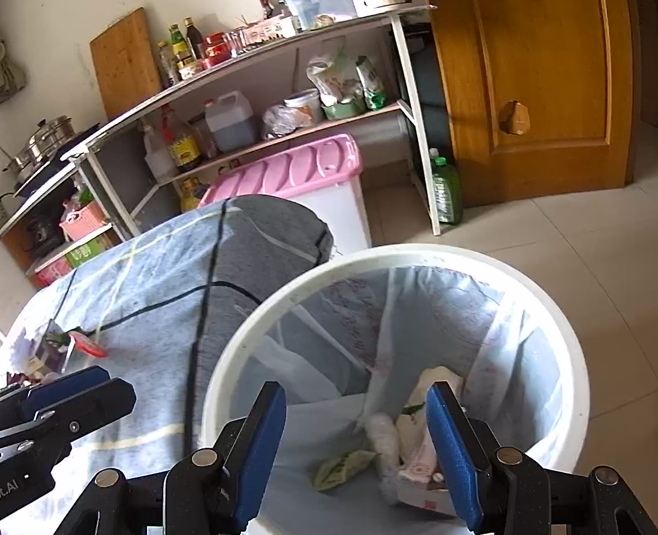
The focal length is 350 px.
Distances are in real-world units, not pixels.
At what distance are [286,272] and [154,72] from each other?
118.9 centimetres

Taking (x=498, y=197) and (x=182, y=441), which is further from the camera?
(x=498, y=197)

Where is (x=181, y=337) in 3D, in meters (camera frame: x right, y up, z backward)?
(-0.127, -0.057, -0.271)

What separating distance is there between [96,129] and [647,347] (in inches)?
78.93

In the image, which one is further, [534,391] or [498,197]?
[498,197]

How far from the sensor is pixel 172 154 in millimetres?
1196

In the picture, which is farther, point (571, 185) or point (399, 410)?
point (571, 185)

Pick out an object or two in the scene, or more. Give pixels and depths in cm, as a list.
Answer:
- green wrapper (341,469): 24.1 cm

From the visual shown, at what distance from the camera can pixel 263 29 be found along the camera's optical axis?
990 millimetres

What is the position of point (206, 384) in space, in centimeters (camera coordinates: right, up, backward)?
(-9.2, -8.4, -23.3)

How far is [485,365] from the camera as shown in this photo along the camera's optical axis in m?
0.252

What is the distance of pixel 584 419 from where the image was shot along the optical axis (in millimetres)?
124

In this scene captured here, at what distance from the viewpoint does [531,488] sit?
0.054m

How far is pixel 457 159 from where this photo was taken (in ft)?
3.503

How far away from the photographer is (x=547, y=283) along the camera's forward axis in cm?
81.8

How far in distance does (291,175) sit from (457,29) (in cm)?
68.3

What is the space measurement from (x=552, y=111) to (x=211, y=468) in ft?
4.220

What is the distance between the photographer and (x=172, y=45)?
1021mm
